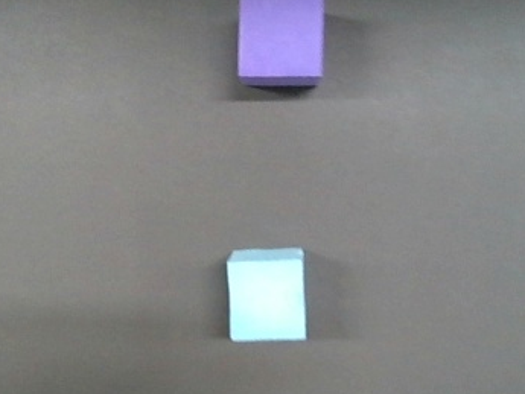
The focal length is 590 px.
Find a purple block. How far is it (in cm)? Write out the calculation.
Location: (282, 25)
Edges: (239, 39), (323, 39)
Size in pixels = 323 − 239 = 84 px
Physical size ≈ 6.0 cm
Distance from the camera = focal length × physical size / size in pixels = 590 × 6.0 / 84 = 42.1 cm
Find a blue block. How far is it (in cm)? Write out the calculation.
Location: (268, 309)
Edges: (231, 296), (304, 293)
Size in pixels = √((304 − 231)² + (296 − 293)²) = 73 px
Physical size ≈ 5.4 cm
Distance from the camera = focal length × physical size / size in pixels = 590 × 5.4 / 73 = 43.6 cm
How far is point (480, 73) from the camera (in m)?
0.46
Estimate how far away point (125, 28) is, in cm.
49.9
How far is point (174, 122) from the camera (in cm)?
50.2
